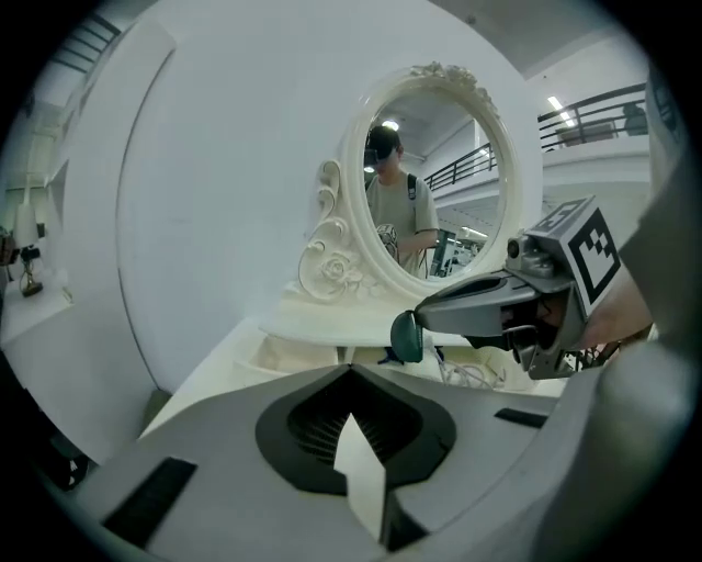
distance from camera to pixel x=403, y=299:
39.8 centimetres
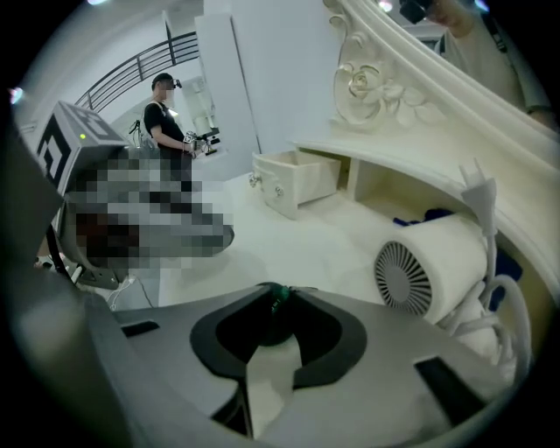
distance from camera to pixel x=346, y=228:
15.7 centimetres
